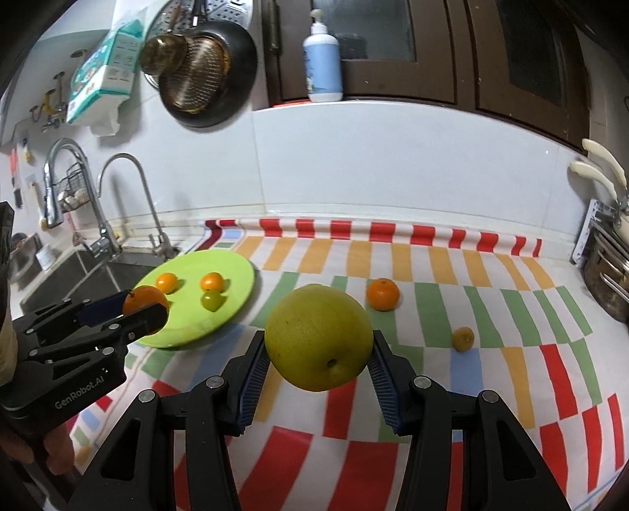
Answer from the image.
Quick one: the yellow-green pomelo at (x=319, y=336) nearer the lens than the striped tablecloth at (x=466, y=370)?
yes
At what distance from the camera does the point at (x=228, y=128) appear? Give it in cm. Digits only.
37.5
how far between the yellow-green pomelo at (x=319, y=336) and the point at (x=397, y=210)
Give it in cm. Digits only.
37.2
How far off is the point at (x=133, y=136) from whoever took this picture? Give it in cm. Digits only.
40.2
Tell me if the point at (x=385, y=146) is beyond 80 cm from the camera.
no
